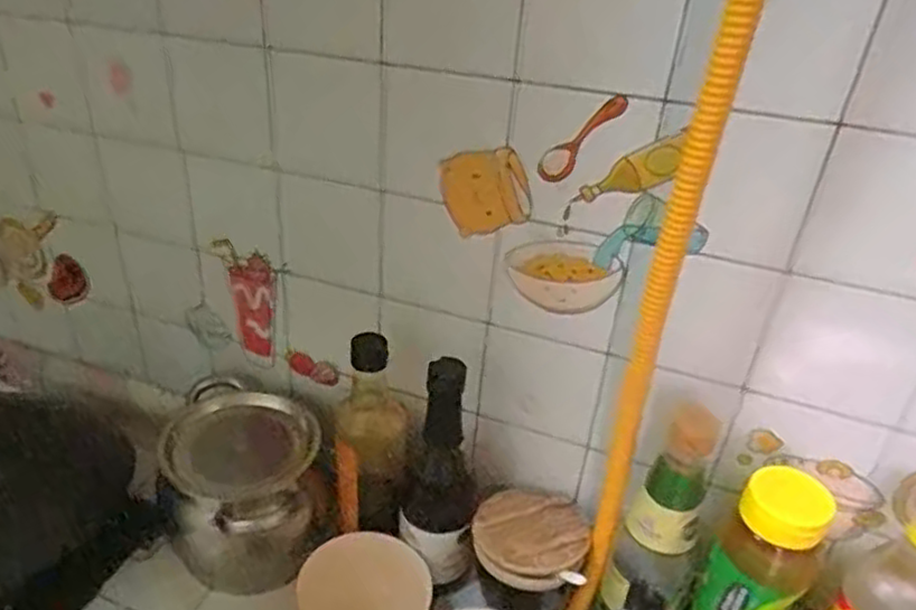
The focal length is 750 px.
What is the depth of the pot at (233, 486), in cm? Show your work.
Endpoints: (232, 377), (232, 594)
Actual size ~ 21.0 cm
Size in pixels = 594 - 377 = 217 px
Distance from the camera = focal length * actual size / size in pixels = 750 * 21.0 / 217 = 72.6 cm
